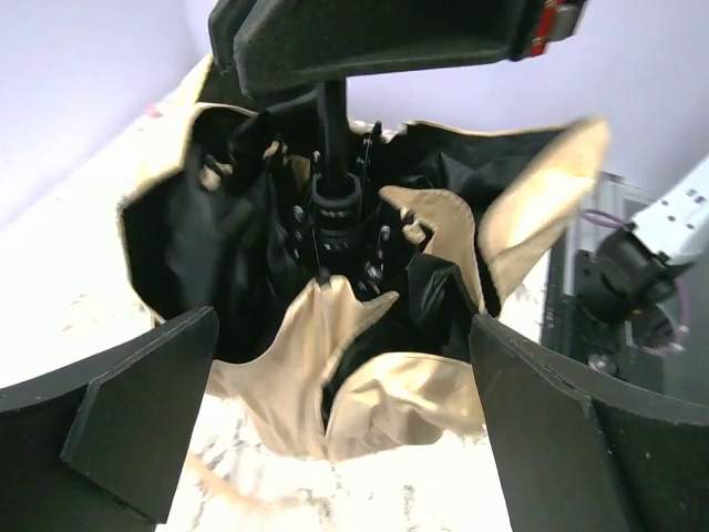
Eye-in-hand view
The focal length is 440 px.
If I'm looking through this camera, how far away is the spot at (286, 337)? 14.5 centimetres
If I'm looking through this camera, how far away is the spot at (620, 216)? 70.9 centimetres
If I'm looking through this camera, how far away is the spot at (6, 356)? 48.4 centimetres
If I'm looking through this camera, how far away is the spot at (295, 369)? 15.7 centimetres
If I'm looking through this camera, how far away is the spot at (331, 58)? 11.3 centimetres
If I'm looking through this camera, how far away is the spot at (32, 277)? 54.9 centimetres
